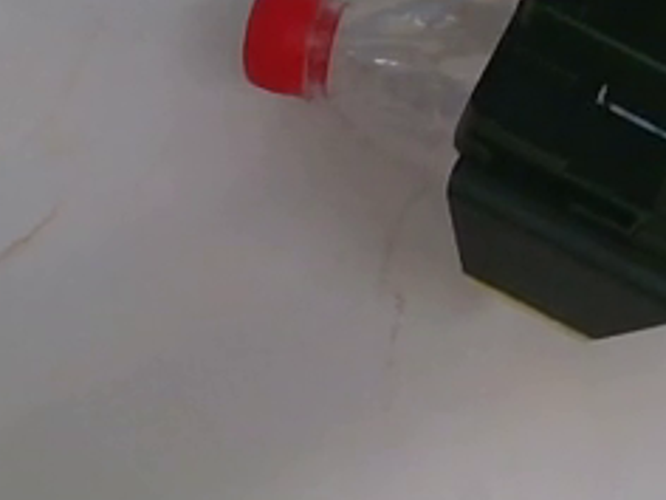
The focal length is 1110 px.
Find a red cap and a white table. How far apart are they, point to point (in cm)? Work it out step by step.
Red cap: pixel (289, 35), depth ≈ 30.7 cm
White table: pixel (71, 439), depth ≈ 30.5 cm
Gap in the image plane ≈ 12.6 cm
Depth gap = 30.7 - 30.5 = 0.2 cm
Straight-line distance = √(gap in the image plane² + depth gap²) = √(12.6² + 0.2²) = 12.6 cm
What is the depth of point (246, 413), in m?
0.308
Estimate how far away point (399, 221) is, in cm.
33.1
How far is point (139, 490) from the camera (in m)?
0.299
